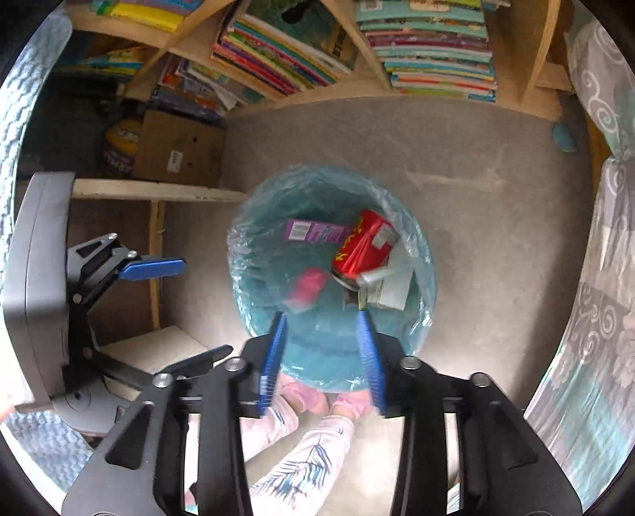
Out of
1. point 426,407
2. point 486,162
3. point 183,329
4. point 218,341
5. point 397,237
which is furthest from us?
point 183,329

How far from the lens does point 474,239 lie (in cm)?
39.1

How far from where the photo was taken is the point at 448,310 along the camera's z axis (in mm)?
425

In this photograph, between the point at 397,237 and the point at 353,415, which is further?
the point at 353,415

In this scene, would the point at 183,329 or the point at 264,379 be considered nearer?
the point at 264,379

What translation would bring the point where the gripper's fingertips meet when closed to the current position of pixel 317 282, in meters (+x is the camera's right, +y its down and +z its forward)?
(-0.007, 0.003, 0.276)

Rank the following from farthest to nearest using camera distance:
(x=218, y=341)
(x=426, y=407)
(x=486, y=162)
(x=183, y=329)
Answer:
(x=183, y=329) → (x=218, y=341) → (x=486, y=162) → (x=426, y=407)

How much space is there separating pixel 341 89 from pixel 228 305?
0.69m

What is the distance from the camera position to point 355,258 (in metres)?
0.32

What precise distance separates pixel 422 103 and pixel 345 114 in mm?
178

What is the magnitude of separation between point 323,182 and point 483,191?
13.08 inches

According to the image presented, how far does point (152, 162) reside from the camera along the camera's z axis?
48.6cm

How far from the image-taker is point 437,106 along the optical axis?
0.39 metres

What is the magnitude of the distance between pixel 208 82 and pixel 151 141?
0.21 meters

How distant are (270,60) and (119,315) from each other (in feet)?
3.37

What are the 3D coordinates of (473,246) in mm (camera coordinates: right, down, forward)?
(286, -22, 393)

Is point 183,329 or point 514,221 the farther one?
point 183,329

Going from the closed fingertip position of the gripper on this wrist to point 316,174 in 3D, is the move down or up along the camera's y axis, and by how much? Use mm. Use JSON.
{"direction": "up", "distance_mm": 118}

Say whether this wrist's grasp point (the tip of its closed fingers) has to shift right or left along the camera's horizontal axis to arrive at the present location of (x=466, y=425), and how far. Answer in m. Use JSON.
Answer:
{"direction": "right", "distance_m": 0.041}

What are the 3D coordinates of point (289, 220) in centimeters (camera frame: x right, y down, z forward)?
(-4.2, -5.1, 32.2)

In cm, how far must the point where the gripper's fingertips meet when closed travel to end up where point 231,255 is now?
20.9

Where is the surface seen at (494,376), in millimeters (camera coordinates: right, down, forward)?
(366, 249, 372)

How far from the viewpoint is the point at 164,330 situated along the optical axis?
858 millimetres

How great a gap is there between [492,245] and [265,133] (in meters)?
0.61

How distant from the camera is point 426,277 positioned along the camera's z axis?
7.54 inches

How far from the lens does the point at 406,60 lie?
0.30 metres

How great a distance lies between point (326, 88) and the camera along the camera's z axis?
490mm
